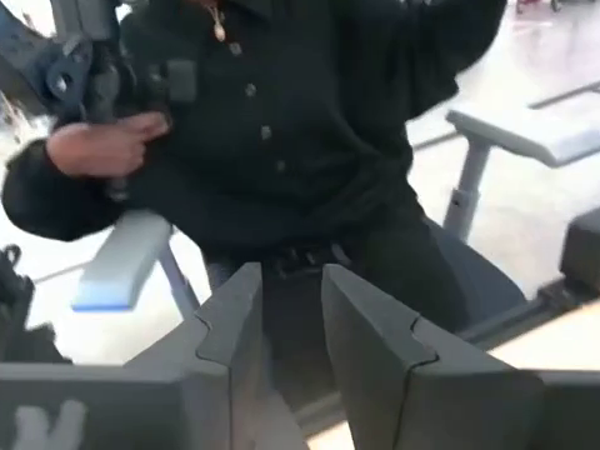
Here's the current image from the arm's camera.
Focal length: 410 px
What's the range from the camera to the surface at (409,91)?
594 millimeters.
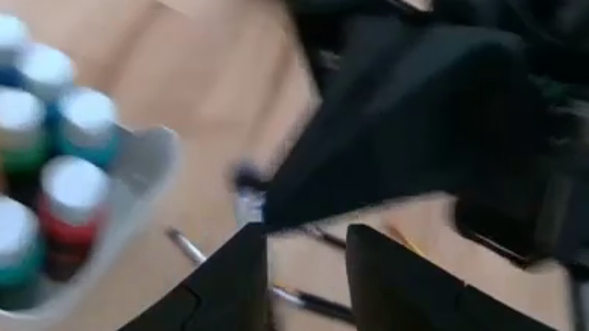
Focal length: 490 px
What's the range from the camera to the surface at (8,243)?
206 millimeters.
